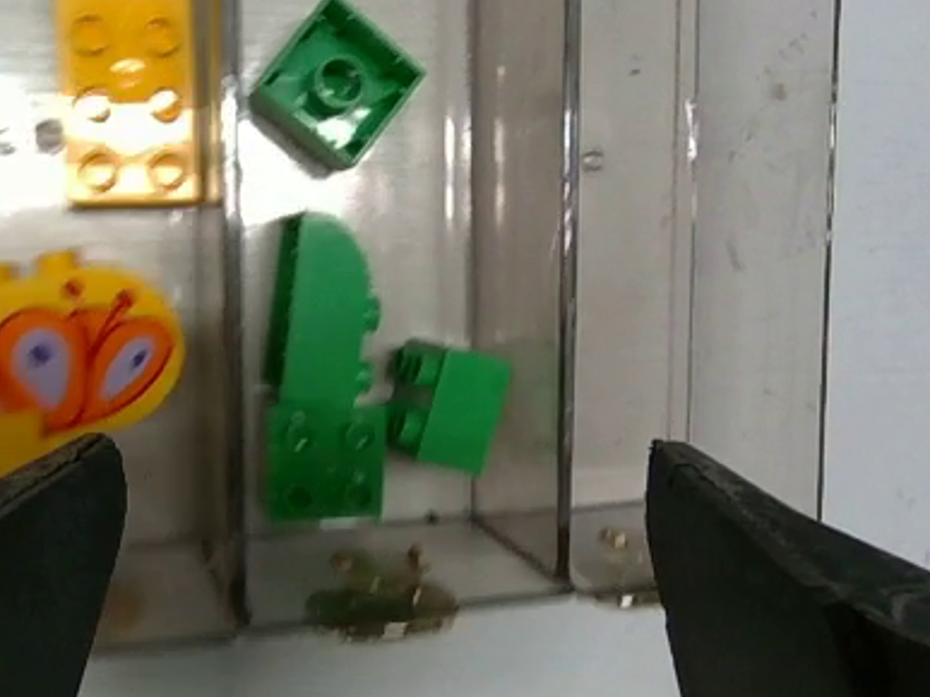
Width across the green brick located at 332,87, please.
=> 3.2cm
